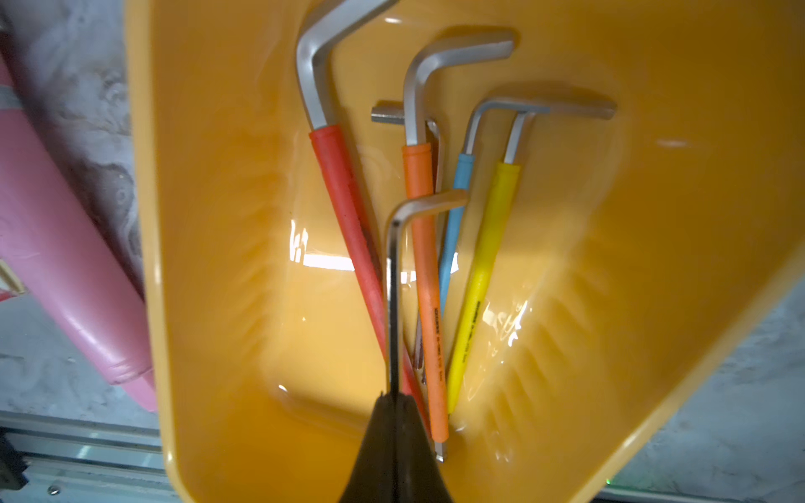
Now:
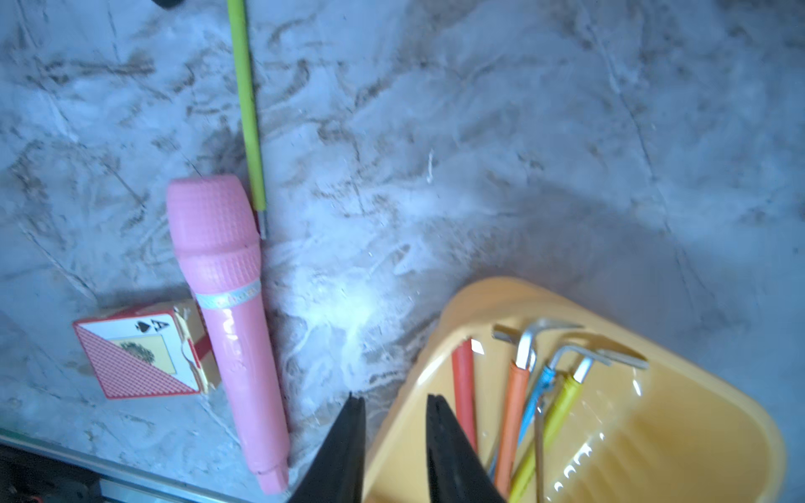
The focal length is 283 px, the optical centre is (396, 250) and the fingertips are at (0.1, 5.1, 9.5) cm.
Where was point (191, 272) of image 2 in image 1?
out of view
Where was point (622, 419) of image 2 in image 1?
[589, 217]
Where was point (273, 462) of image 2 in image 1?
[133, 363]
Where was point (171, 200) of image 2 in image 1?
out of view
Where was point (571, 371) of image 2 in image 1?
[501, 151]
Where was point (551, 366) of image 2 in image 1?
[468, 147]
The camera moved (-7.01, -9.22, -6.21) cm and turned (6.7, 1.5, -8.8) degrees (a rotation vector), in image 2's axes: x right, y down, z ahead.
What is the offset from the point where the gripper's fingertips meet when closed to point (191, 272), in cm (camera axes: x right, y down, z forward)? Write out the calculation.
Match in image 1: out of view, so can't triangulate
Depth by eye ≈ 15.7 cm
Right of the camera = (x − centre x) × depth / focal length = (191 − 396) × 15.7 / 283 = -11.4 cm
Down from the camera = (y − centre y) × depth / focal length = (272 − 250) × 15.7 / 283 = 1.2 cm
From the fingertips = (right, down, depth) − fingertips = (-11.4, 1.2, 15.7) − (0.1, 5.1, 9.5) = (-11.5, -3.9, 6.2) cm
Would closing now pinch that exact spot? no
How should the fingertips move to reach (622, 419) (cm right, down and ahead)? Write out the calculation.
Match in image 1: (589, 217)
Lens distortion: small, but non-square pixels can throw off triangulation
Depth by eye ≈ 19.0 cm
Right of the camera ≈ 15.2 cm
Down from the camera ≈ 10.6 cm
From the fingertips = (right, down, depth) − fingertips = (15.2, 10.6, 19.0) − (0.1, 5.1, 9.5) = (15.1, 5.5, 9.5) cm
Would closing now pinch that exact spot? no
